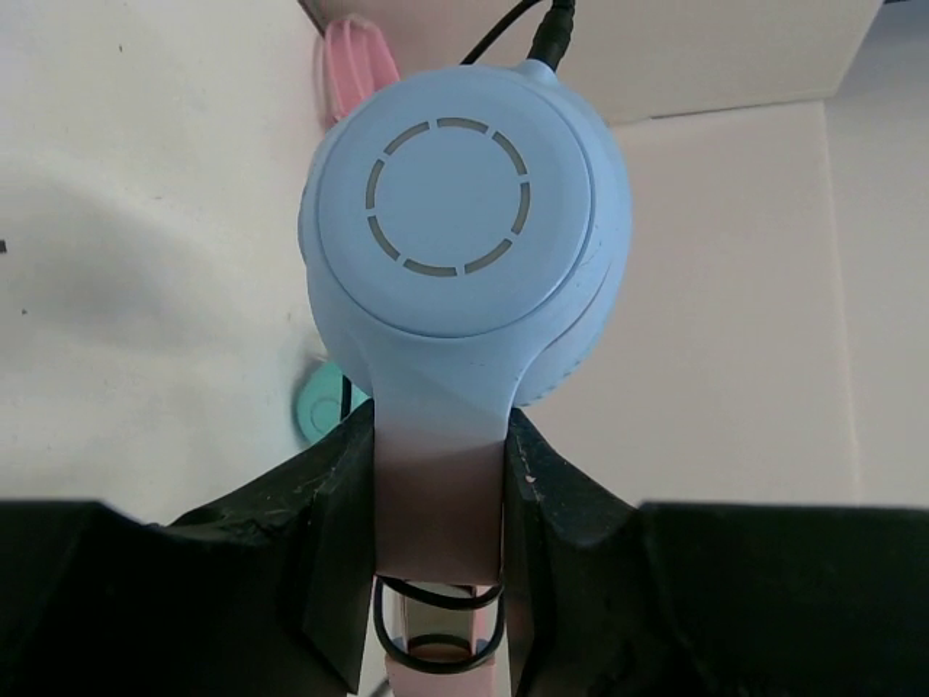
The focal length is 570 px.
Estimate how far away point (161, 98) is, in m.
0.35
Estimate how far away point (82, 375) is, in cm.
29.2
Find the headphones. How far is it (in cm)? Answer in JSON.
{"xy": [466, 206], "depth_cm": 10.8}
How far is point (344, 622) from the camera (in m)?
0.10
